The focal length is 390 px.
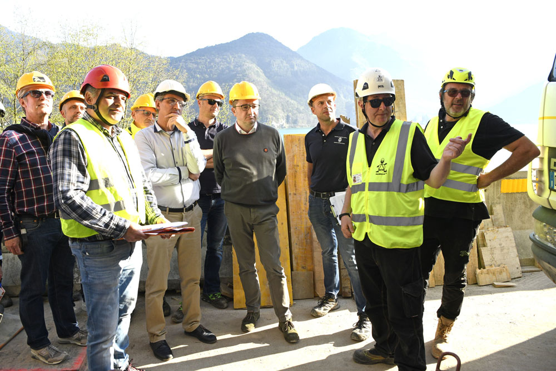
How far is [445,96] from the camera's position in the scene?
3.48m

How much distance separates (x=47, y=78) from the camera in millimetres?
3986

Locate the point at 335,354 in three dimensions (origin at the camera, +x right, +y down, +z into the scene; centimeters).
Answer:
(56, 165, 384)

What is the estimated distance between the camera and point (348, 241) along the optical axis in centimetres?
442

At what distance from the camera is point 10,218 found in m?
3.67

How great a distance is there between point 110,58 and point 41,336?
41100 millimetres

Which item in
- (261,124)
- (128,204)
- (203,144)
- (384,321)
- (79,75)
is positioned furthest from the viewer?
(79,75)

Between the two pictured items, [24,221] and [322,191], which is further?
[322,191]

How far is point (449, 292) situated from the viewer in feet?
11.8

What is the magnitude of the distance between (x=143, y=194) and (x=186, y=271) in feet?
4.84

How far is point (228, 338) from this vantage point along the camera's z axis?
4.30 meters

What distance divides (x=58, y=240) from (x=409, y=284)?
3357mm

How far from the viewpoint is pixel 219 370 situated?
367cm

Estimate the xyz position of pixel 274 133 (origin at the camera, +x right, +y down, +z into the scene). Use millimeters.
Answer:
(-34, -585, 4398)

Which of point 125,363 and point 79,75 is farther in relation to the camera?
point 79,75

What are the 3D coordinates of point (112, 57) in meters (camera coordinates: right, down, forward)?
(-16.75, -12.91, 39.69)

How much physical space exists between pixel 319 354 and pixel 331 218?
1.50 metres

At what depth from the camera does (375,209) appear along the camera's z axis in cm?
302

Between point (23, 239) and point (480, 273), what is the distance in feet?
18.4

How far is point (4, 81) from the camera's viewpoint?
1396 inches

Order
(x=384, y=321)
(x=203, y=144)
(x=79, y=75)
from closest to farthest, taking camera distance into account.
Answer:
(x=384, y=321), (x=203, y=144), (x=79, y=75)

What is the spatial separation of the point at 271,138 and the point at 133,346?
2.67 metres

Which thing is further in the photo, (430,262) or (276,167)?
(276,167)
